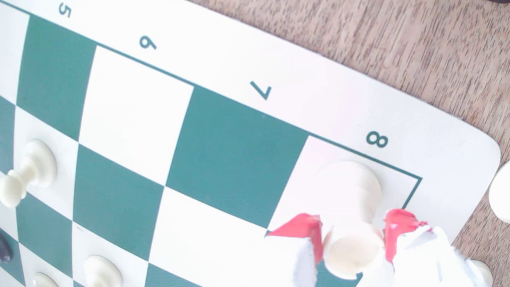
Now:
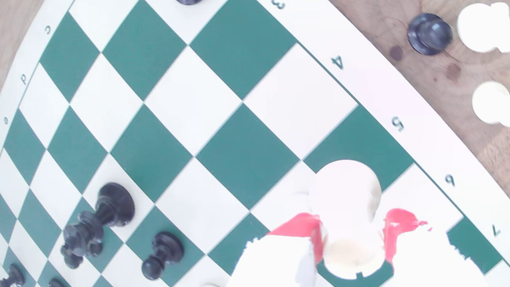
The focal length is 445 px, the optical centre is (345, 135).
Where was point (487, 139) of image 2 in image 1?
out of view
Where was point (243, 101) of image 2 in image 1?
out of view
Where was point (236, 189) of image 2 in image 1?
[0, 162]
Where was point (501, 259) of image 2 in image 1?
[310, 135]
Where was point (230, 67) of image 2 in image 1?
out of view
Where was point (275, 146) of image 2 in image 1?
[0, 101]
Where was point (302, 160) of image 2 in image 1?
[17, 103]
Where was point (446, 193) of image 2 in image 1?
[152, 61]
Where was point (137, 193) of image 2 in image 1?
out of view
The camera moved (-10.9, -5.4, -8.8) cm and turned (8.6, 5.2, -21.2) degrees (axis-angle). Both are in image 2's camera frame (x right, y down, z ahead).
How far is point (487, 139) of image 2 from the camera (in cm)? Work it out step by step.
Match in image 1: out of view, so can't triangulate
Depth by eye ≈ 20.3 cm
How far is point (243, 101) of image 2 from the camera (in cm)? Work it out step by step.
Match in image 1: out of view, so can't triangulate
Depth by eye ≈ 19.8 cm
